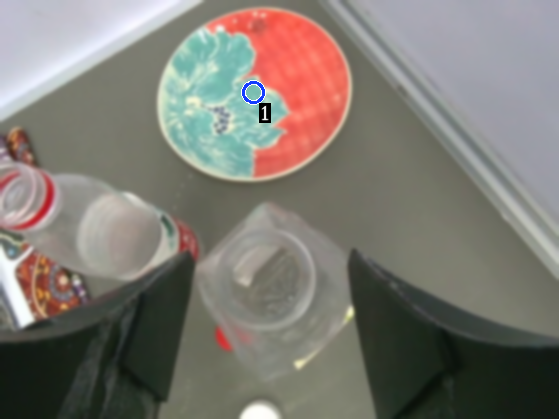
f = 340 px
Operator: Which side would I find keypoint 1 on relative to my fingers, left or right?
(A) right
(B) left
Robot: (B) left
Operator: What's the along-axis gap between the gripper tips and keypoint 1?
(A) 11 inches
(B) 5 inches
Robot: (A) 11 inches
